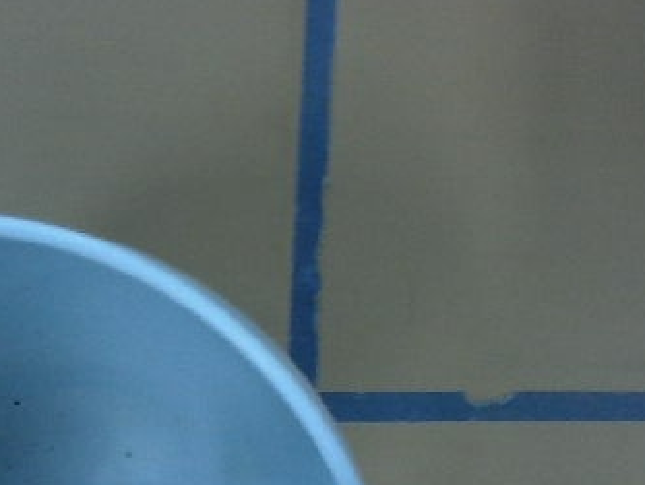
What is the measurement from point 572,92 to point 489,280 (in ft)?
0.220

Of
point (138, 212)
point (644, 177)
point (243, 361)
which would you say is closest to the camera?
point (243, 361)

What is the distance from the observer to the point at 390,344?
0.288 meters

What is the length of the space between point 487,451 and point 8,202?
171 mm

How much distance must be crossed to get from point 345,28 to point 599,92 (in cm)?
8.6

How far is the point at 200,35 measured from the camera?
10.99 inches

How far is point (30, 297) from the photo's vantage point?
0.168 metres

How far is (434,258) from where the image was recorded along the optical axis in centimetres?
29.0

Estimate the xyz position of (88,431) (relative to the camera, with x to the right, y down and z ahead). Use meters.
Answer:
(-0.050, 0.040, 0.190)

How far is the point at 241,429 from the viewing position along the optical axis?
18.2 cm

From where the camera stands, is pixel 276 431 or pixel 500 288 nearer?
pixel 276 431

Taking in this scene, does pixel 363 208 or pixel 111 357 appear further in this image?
pixel 363 208

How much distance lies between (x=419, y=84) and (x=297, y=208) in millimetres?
56

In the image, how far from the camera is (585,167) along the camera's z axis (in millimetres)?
297

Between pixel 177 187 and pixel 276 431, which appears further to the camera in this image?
pixel 177 187

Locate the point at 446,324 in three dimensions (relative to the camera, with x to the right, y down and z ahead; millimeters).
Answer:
(40, 27, 291)

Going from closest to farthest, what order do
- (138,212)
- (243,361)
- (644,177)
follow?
(243,361), (138,212), (644,177)

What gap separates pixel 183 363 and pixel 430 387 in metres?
0.130

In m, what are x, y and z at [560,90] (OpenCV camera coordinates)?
(0.077, -0.049, 0.296)

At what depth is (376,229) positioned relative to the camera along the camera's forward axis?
0.288 meters

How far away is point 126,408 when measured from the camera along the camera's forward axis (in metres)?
0.188

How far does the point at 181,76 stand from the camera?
0.913 ft
